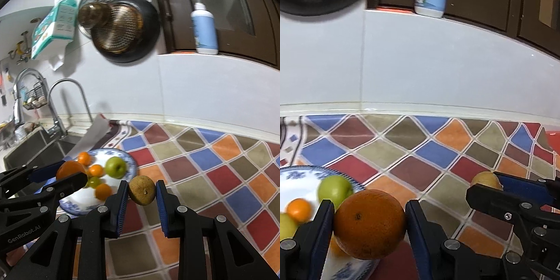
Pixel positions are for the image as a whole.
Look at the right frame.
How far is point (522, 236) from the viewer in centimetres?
9.7

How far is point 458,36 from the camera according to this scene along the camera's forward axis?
39.3cm

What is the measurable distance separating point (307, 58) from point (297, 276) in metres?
0.375

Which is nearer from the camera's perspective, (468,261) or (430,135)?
(468,261)

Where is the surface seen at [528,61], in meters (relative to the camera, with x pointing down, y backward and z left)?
(-0.204, -0.476, -0.295)

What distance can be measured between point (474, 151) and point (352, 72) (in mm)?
298

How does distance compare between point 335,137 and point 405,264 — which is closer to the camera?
point 405,264

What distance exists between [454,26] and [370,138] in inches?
11.32

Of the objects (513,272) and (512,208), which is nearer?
(513,272)

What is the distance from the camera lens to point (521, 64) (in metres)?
0.475

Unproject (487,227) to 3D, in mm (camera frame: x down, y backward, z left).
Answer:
(123, -281, -105)

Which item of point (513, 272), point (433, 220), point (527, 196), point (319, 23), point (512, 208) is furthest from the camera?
point (319, 23)

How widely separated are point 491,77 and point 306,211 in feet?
1.523

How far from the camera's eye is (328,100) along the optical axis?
15.12 inches

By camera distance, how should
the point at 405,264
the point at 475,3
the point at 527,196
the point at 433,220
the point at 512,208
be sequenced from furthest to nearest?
1. the point at 475,3
2. the point at 433,220
3. the point at 405,264
4. the point at 527,196
5. the point at 512,208

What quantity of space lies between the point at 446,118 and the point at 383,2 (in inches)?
11.16

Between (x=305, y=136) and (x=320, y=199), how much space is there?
0.643 feet

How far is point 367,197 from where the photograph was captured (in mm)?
107

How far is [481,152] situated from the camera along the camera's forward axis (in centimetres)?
44.9

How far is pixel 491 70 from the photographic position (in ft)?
1.512

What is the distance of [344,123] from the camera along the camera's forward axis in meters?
0.386

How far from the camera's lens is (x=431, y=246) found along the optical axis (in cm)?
8.0

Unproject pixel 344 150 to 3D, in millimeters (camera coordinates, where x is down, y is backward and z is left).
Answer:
(18, -364, 136)
